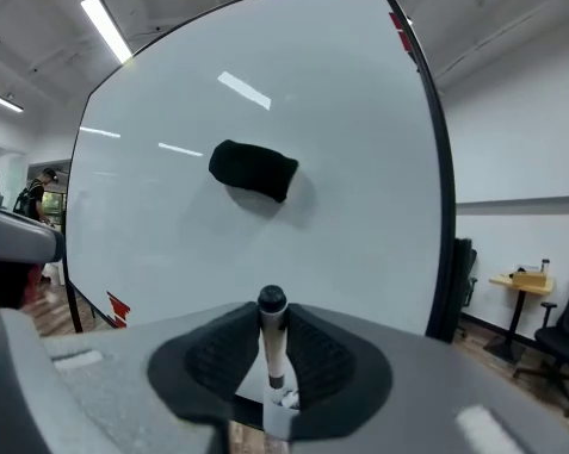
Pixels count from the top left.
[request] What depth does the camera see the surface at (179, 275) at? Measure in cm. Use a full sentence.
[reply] The surface at (179, 275) has a depth from the camera of 28.0 cm.
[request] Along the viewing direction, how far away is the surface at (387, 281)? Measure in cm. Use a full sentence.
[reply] The camera sees the surface at (387, 281) at a depth of 20.5 cm.
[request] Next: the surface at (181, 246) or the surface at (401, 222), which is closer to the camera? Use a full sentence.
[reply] Of the surface at (181, 246) and the surface at (401, 222), nearest the camera position is the surface at (401, 222).
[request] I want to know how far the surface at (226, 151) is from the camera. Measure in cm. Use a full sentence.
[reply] The surface at (226, 151) sits 21.3 cm from the camera.
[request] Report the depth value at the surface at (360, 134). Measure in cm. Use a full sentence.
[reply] From the viewpoint of this photo, the surface at (360, 134) is 20.9 cm away.
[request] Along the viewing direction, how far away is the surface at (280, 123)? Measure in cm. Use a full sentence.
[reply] The z-distance from the camera to the surface at (280, 123) is 23.3 cm.
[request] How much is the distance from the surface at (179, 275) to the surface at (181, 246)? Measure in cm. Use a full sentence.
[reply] Between the surface at (179, 275) and the surface at (181, 246), the distance is 5.4 cm.
